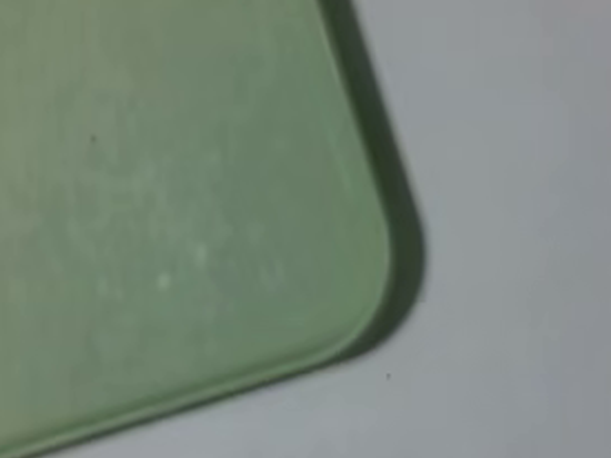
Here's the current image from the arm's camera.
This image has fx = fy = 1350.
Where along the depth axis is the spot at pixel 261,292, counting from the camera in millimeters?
408 mm
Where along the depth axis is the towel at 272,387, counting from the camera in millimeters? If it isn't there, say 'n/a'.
n/a
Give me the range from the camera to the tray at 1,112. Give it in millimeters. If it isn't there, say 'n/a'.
436 mm
